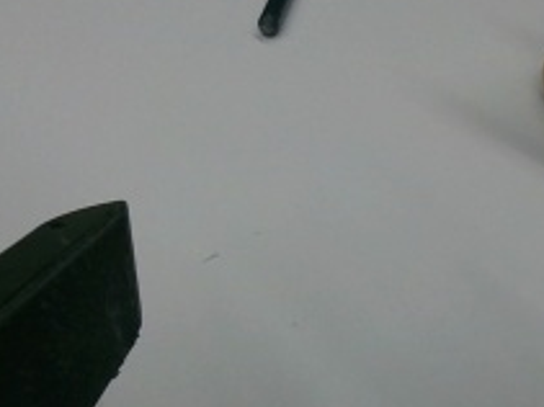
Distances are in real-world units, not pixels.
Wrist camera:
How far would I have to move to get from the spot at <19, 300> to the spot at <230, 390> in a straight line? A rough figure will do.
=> ~12cm
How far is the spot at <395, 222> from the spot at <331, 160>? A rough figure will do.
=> Roughly 4cm in a straight line.
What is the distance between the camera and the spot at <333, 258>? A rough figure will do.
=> I'd say 21cm.
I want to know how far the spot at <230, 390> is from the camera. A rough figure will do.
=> Roughly 18cm from the viewpoint.
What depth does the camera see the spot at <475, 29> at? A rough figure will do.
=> I'd estimate 30cm.
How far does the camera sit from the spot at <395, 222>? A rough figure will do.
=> 22cm, roughly.
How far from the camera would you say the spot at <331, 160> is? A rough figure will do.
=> I'd say 24cm.
